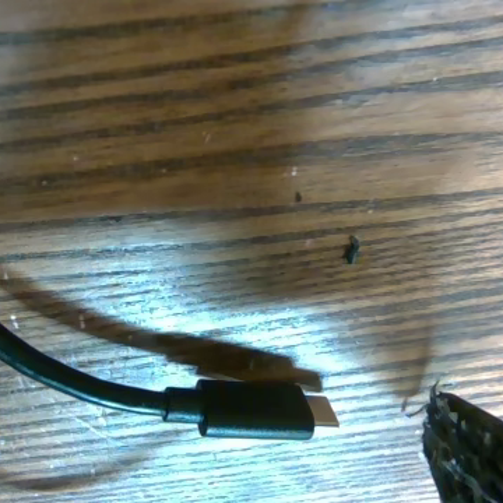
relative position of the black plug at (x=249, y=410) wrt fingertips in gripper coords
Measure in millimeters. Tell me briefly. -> That's 9 millimeters right, 5 millimeters up and 4 millimeters back.
